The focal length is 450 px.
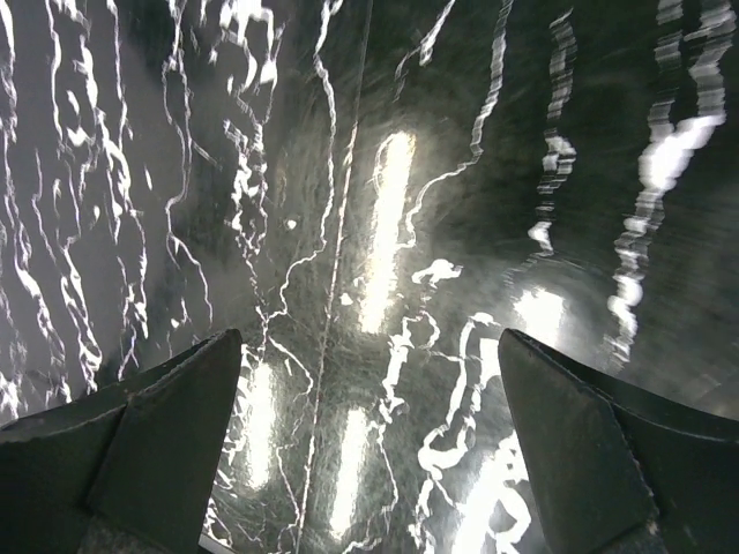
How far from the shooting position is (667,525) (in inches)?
2.62

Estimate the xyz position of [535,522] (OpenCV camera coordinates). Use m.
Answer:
(0.084, 0.126, 0.235)

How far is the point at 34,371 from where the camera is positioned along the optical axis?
1.328 ft

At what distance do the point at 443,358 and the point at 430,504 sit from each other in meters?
0.099

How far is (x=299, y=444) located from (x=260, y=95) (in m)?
0.209

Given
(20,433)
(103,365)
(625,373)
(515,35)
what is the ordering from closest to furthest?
(20,433) → (515,35) → (625,373) → (103,365)

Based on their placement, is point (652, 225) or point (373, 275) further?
point (373, 275)

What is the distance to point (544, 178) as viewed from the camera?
17.9 cm

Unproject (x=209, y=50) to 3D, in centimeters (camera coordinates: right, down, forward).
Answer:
(-8.2, -11.5, 22.3)

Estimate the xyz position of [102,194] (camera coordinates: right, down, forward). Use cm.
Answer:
(-17.6, -5.7, 29.0)

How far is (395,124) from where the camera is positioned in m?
0.197

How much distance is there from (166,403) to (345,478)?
0.212 meters

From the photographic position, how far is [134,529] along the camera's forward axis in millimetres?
84

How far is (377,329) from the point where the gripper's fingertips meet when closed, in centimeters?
8.7

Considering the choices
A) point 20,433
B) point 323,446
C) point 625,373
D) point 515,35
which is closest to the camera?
point 20,433

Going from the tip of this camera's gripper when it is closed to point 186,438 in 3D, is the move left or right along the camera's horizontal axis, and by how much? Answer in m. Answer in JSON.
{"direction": "left", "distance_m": 0.043}

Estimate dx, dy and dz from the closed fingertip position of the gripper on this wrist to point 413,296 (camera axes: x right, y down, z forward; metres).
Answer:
(0.021, -0.013, 0.072)

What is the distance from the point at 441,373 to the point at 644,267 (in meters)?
0.103

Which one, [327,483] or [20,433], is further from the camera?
[327,483]

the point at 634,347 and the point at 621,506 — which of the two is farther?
the point at 634,347

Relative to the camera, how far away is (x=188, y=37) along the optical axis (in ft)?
0.738

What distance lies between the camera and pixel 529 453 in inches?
4.80

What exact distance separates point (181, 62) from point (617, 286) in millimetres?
234

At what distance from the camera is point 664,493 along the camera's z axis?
6.5 centimetres

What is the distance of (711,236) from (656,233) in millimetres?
17

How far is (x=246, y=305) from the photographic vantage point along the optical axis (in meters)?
0.269

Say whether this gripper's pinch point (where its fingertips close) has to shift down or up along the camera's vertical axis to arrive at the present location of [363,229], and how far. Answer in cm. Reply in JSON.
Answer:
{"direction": "up", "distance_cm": 4.5}
